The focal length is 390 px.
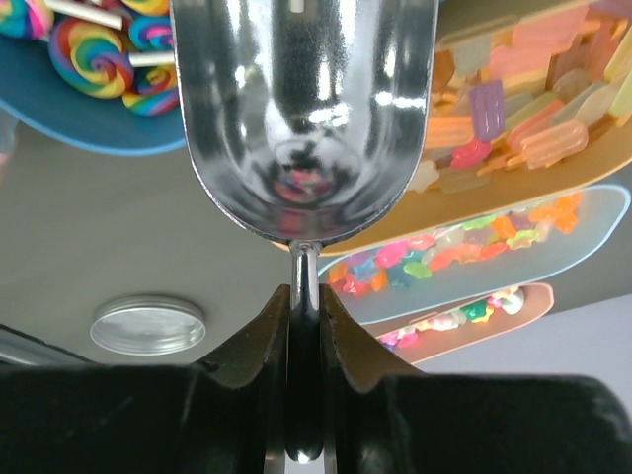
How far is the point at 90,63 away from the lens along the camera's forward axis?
12.5cm

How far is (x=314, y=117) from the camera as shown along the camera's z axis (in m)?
0.103

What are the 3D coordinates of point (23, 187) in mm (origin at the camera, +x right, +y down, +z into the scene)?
(-145, -26, 189)

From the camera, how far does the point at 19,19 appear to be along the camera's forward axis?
111mm

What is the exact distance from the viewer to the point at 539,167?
199 mm

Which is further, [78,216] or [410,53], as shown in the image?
[78,216]

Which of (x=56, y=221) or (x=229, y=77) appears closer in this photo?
(x=229, y=77)

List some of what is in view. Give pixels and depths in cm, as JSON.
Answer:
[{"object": "round metal lid", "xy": [148, 326], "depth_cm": 32.2}, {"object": "shiny scoop", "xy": [301, 109], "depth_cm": 10.3}, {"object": "candies", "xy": [513, 109], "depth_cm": 18.1}]

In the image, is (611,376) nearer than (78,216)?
No

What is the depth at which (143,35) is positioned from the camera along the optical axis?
12.3 cm

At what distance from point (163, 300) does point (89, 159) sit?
13.7 centimetres

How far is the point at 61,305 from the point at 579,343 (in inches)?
22.58

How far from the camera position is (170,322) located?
32.1cm

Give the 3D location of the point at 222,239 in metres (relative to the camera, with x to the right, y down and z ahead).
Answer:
(-0.060, -0.001, 0.248)

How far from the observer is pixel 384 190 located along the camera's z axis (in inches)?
4.26

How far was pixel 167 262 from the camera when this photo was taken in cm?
25.8

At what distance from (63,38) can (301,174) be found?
8.7 centimetres

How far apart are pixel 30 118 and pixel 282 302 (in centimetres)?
9.6
